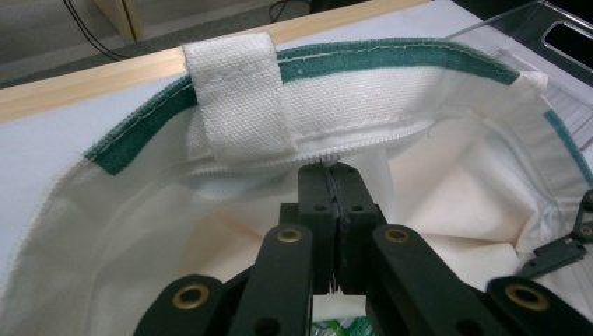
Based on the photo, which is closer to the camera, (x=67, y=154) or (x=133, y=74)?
(x=67, y=154)

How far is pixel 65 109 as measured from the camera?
279 mm

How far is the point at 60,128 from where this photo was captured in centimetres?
26.7

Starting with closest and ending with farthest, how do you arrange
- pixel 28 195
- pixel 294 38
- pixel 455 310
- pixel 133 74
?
pixel 455 310 < pixel 28 195 < pixel 133 74 < pixel 294 38

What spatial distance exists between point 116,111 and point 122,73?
2.93 inches

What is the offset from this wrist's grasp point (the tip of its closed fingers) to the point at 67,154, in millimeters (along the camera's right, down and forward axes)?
(-202, -19, 139)

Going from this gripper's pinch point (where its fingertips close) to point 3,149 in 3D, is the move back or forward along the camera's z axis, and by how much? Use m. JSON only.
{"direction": "forward", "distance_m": 0.134}

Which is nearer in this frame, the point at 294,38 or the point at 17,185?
the point at 17,185

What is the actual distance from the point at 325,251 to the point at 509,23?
0.457 m

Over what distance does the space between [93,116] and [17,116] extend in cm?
7.4

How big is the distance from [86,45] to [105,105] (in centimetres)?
126.8

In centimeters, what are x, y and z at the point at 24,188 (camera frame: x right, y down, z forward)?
(-20.9, 1.5, 23.2)

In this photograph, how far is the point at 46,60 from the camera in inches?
46.01

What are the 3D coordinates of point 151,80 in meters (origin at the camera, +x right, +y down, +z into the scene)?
(-0.156, -0.094, 0.325)

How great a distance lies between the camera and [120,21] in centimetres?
128.8

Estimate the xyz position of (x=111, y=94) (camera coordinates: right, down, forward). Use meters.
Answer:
(-0.184, -0.073, 0.299)

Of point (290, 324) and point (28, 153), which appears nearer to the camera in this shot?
point (290, 324)

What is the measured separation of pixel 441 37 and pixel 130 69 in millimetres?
437

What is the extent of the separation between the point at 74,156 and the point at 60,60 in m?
1.254

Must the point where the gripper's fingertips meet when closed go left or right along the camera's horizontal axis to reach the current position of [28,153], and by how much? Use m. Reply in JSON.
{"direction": "left", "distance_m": 0.231}

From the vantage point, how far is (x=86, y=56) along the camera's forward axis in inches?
47.83

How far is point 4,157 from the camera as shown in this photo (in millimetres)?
243

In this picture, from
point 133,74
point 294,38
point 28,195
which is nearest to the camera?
point 28,195

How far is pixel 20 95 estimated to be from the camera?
11.83 inches

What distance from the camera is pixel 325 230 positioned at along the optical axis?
0.258 ft

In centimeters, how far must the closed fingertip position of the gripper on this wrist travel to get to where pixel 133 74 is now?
31.3

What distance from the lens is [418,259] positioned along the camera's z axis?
6.2 centimetres
